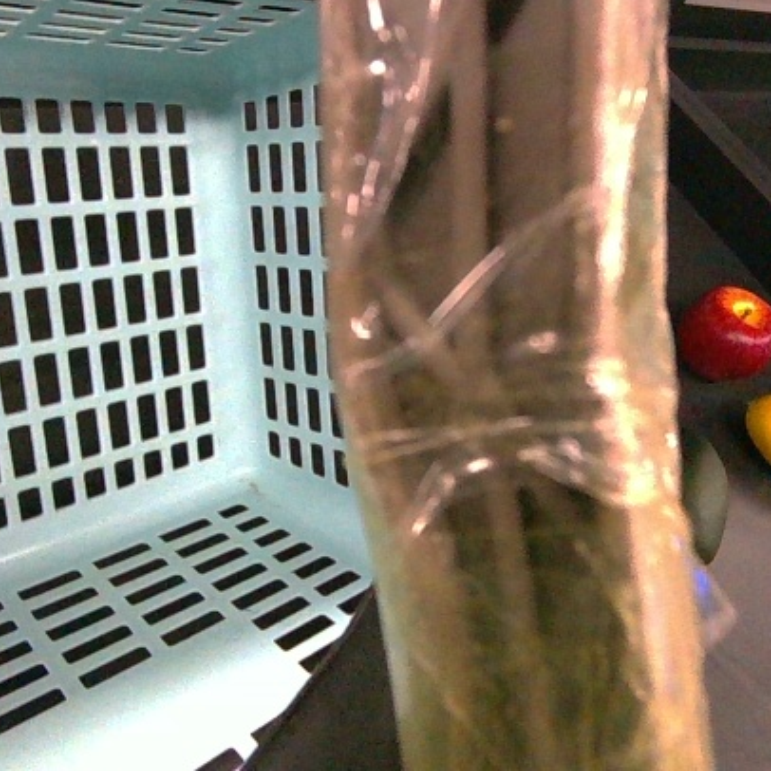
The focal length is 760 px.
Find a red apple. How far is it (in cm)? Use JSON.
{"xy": [732, 325], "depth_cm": 65.2}
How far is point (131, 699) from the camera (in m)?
0.238
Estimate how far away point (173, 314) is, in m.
0.337
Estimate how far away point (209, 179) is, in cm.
33.3
